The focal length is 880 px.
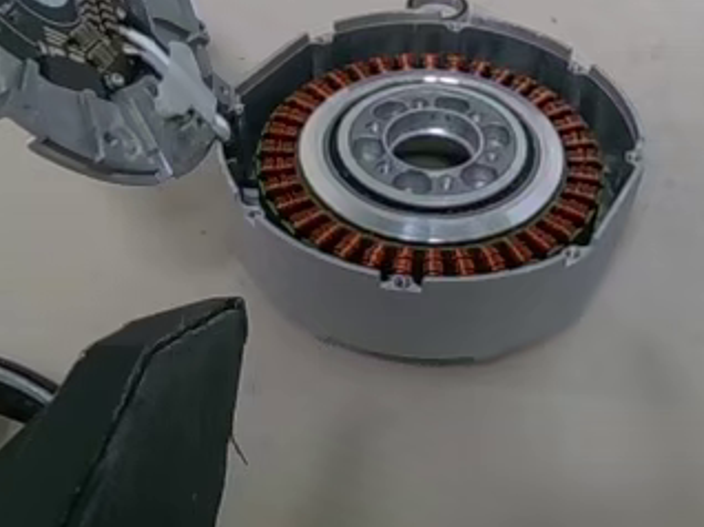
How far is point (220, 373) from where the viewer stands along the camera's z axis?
99 mm

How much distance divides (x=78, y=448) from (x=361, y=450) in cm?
9.5

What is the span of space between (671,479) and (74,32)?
0.441 feet

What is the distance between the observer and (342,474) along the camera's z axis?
6.15 inches

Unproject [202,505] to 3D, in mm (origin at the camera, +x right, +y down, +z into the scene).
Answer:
(-15, 25, 92)

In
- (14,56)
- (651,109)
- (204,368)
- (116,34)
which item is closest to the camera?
(204,368)

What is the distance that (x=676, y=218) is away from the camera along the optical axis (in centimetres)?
19.8

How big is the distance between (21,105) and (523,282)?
86mm

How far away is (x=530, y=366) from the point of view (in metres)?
0.17

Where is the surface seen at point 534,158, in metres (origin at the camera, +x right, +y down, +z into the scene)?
(0.038, -0.022, 0.179)

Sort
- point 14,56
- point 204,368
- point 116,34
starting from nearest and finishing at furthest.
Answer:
point 204,368, point 14,56, point 116,34

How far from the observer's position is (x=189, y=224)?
19.3 cm

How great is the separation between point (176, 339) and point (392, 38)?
0.458ft

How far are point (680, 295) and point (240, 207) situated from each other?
0.311 feet

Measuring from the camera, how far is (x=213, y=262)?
18.6cm

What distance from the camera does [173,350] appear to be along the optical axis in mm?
84

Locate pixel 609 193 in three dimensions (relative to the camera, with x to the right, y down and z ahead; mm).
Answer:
(54, -15, 179)

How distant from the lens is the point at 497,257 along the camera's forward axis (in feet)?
0.53

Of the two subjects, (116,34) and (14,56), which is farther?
(116,34)

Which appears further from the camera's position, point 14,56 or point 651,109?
point 651,109

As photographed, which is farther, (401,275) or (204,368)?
(401,275)

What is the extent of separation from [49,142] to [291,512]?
0.07 m

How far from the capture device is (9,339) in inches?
6.79
